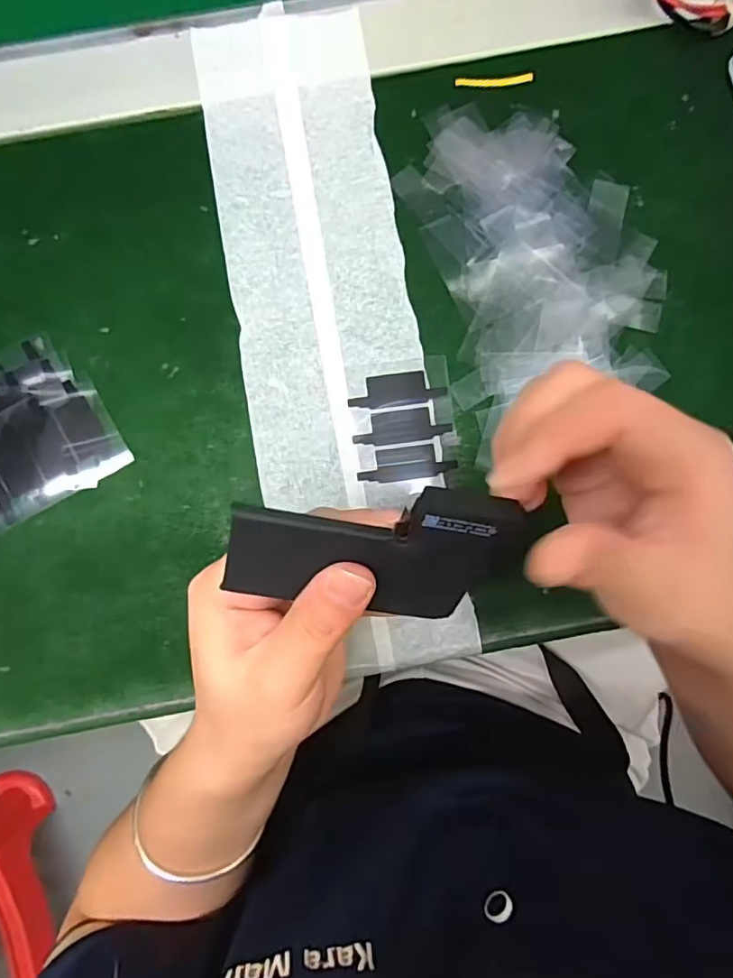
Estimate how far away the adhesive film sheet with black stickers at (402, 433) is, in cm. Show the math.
Endpoints: (403, 362), (403, 506)
Physical span ≈ 7.2 cm
Apparent span = 506 - 362 = 144 px
Focal length ≈ 560 px
Distance = focal length · physical span / apparent span = 560 · 7.2 / 144 = 28.0 cm
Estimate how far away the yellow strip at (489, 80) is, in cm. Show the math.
Endpoints: (454, 85), (534, 78)
Physical span ≈ 4.2 cm
Apparent span = √((534 - 454)² + (85 - 78)²) = 80 px
Distance = focal length · physical span / apparent span = 560 · 4.2 / 80 = 29.4 cm
